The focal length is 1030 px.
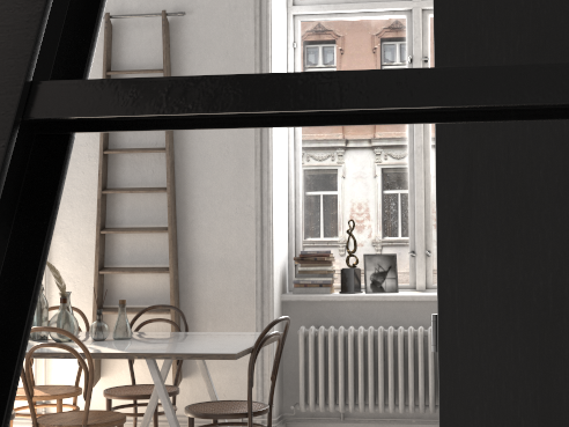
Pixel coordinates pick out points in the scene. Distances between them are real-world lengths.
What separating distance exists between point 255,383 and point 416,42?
8.15 ft

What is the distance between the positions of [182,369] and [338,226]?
1403mm

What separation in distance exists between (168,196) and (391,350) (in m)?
1.71

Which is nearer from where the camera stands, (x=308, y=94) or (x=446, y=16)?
(x=308, y=94)

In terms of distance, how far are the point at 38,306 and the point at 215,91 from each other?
521 cm

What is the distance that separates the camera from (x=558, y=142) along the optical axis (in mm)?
1144

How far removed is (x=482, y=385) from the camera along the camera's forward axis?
1155mm

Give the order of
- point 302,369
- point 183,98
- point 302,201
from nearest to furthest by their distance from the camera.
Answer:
point 183,98, point 302,369, point 302,201

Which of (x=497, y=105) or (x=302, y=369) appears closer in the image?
(x=497, y=105)

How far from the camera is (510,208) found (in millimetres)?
1154

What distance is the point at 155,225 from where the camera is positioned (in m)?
6.68

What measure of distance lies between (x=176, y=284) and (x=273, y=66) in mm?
1519

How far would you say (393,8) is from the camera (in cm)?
686

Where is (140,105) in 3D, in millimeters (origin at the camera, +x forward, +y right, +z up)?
(599, -83, 63)

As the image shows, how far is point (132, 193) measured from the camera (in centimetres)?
671

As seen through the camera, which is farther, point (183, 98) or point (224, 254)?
point (224, 254)

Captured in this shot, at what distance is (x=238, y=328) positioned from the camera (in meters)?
6.55

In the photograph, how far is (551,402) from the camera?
44.9 inches

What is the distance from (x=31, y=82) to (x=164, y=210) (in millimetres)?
6075

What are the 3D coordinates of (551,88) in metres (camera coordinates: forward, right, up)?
(0.55, 0.15, 0.07)

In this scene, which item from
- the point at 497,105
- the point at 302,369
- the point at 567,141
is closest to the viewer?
the point at 497,105

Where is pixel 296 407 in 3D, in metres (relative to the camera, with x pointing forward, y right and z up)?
(6.60, 0.08, -1.24)

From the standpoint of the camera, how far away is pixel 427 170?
22.4 feet
